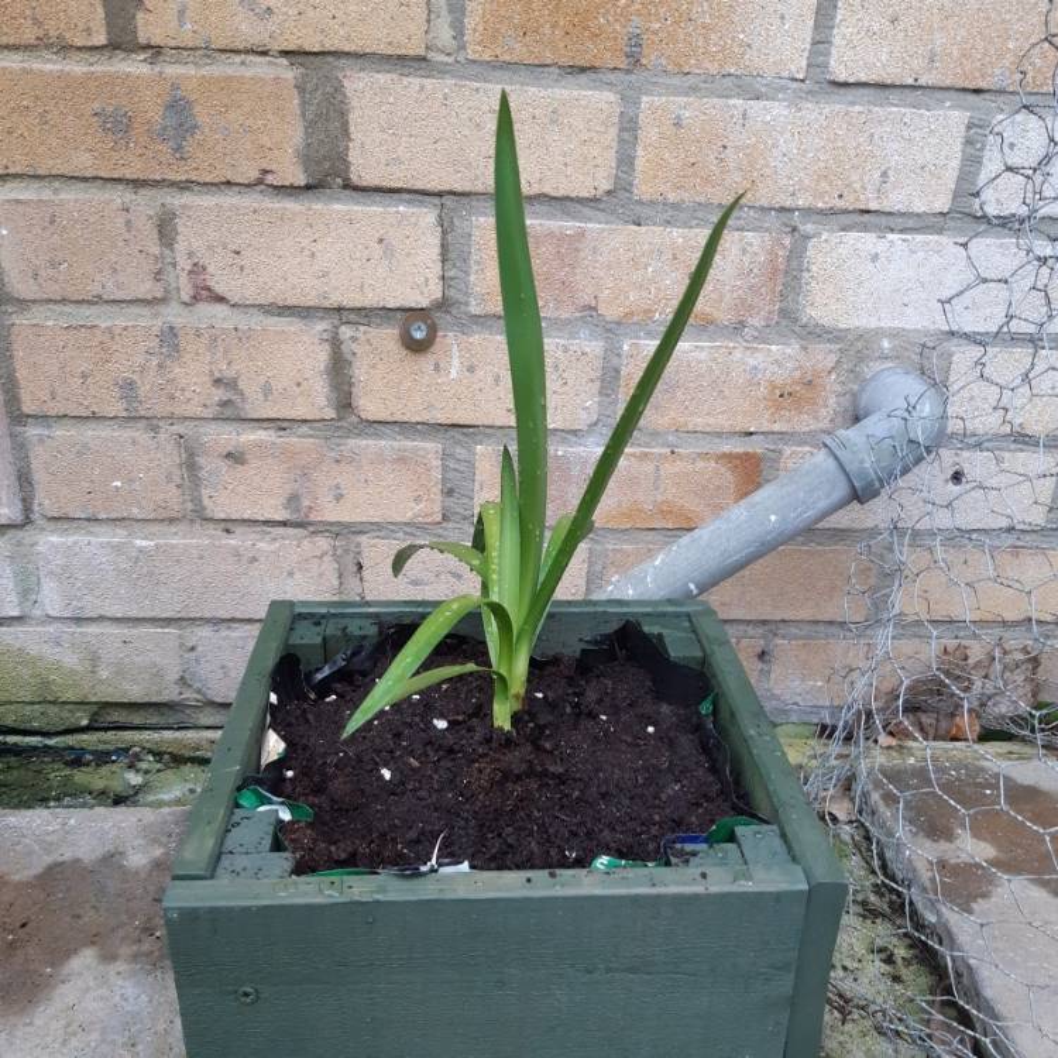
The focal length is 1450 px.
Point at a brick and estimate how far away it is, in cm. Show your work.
Pixel: (797, 154)
Edge pixels: (639, 148), (961, 160)
Size in the image = sqrt((961 - 639)^2 + (160 - 148)^2) = 322 px
True size: about 22.6 cm
Depth = focal length * true size / size in the image = 1450 * 22.6 / 322 = 101.8 cm
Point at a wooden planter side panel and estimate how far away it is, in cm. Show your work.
Pixel: (234, 749)
Edge pixels: (189, 876), (285, 603)
Size in the image = sqrt((285 - 189)^2 + (876 - 603)^2) = 289 px
True size: about 15.2 cm
Depth = focal length * true size / size in the image = 1450 * 15.2 / 289 = 76.3 cm
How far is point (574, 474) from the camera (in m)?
1.090
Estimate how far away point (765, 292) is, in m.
1.052
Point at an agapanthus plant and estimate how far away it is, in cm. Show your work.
Pixel: (524, 483)
Edge pixels: (495, 725), (507, 99)
Size in the image = sqrt((507 - 495)^2 + (725 - 99)^2) = 626 px
True size: about 33.2 cm
Depth = focal length * true size / size in the image = 1450 * 33.2 / 626 = 76.9 cm
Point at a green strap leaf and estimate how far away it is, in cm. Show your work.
Pixel: (521, 350)
Edge pixels: (504, 92), (525, 608)
Size in the image = sqrt((525 - 504)^2 + (608 - 92)^2) = 516 px
True size: about 26.3 cm
Depth = focal length * true size / size in the image = 1450 * 26.3 / 516 = 73.9 cm
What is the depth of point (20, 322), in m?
1.024
